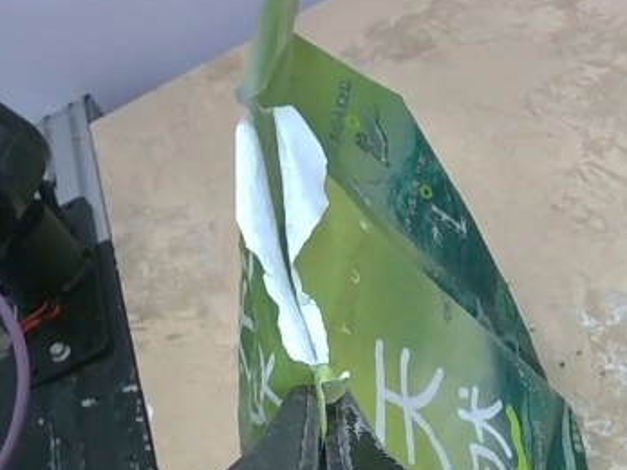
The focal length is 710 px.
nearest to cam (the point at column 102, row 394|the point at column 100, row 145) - the point at column 102, row 394
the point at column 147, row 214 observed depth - 60 cm
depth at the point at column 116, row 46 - 76 cm
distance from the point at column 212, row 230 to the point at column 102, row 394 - 15 cm
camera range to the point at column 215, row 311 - 48 cm
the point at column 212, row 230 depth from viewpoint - 55 cm
